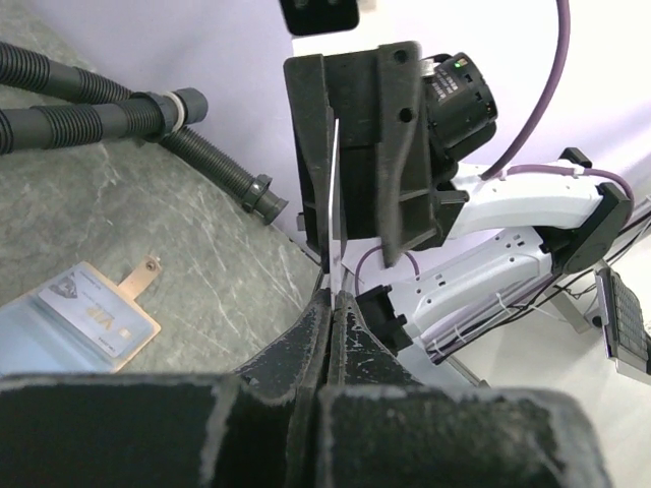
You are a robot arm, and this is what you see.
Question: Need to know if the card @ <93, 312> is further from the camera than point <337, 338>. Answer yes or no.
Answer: yes

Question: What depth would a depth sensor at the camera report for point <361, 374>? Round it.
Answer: 0.08 meters

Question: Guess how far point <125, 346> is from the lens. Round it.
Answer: 0.43 meters

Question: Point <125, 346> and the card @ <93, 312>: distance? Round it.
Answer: 0.04 meters

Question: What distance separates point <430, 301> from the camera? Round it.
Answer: 0.52 meters

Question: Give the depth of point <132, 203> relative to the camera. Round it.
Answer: 0.57 meters

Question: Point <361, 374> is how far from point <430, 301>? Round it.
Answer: 0.46 meters

